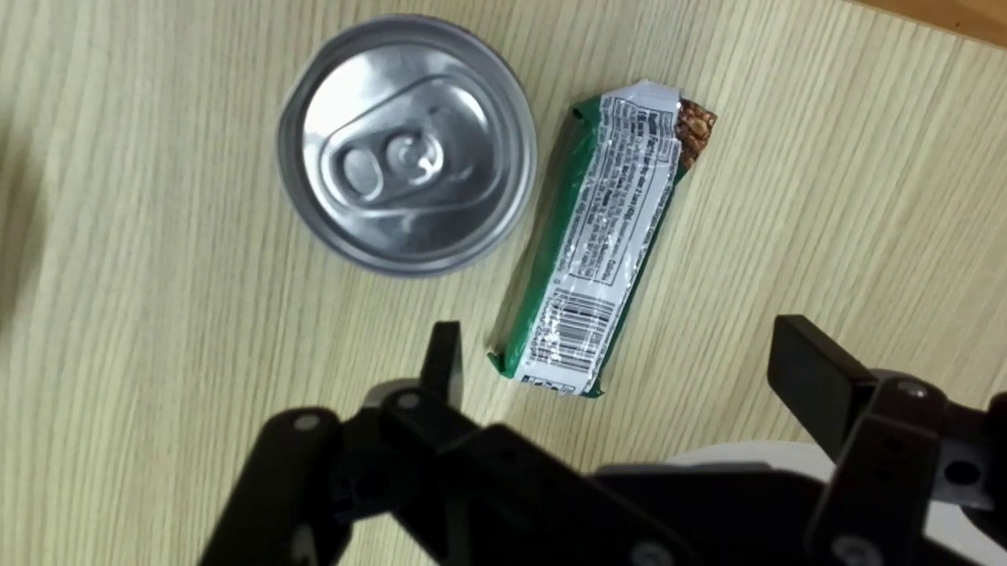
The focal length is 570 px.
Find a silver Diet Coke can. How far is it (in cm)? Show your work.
Location: (407, 132)
Opposite edges: (296, 86), (524, 206)
Size in pixels = sqrt((524 - 296)^2 + (206 - 86)^2) = 258 px
Actual size ≈ 5.3 cm
Depth = focal length * actual size / size in pixels = 570 * 5.3 / 258 = 11.7 cm
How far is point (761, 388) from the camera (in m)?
0.266
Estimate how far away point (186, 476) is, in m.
0.257
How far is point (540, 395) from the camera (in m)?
0.258
